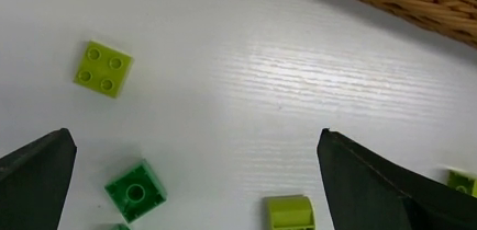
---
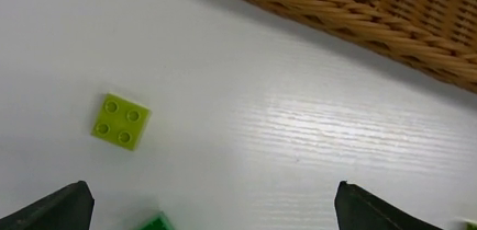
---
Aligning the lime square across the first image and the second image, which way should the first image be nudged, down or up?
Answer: down
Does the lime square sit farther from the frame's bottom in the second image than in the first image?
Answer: no
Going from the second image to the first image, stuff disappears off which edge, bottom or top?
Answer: top
